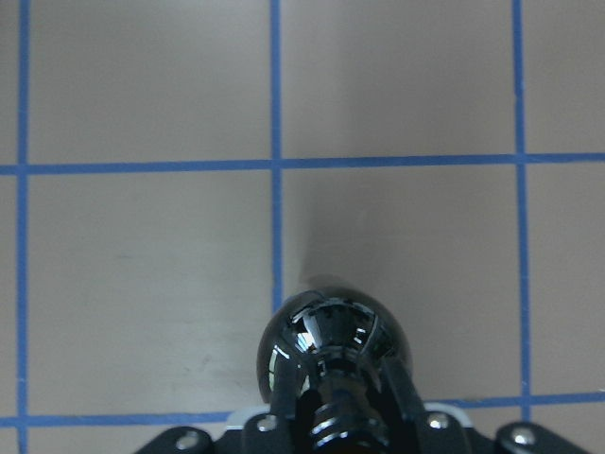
<question>Which one is deeper in the image, the spot at (251, 179) or the spot at (370, 417)?
A) the spot at (251, 179)
B) the spot at (370, 417)</question>
<answer>A</answer>
<question>depth of the spot at (391, 390)
A) 13.7 cm
B) 21.3 cm
C) 8.8 cm</question>
<answer>A</answer>
<question>what depth is the spot at (454, 18) at
A) 13.9 cm
B) 75.5 cm
C) 42.9 cm
D) 24.4 cm</question>
<answer>C</answer>
<question>Depth of the spot at (554, 323) from the viewer?
A) 21.5 cm
B) 43.6 cm</question>
<answer>B</answer>
